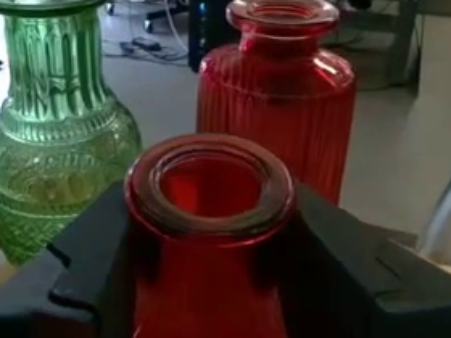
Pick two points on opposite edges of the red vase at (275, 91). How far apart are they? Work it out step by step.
Physical size ~ 4.8 cm
Edge pixels: (200, 81), (353, 103)
Size in pixels = sqrt((353 - 200)**2 + (103 - 81)**2) = 155 px
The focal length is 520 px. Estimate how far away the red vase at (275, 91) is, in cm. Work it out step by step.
Distance from the camera = focal length * physical size / size in pixels = 520 * 4.8 / 155 = 16.1 cm
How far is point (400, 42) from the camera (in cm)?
284.6
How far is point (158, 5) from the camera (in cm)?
392.7
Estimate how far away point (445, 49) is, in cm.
328.5
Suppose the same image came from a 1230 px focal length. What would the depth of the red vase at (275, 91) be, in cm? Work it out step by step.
Distance from the camera = focal length * physical size / size in pixels = 1230 * 4.8 / 155 = 38.1 cm
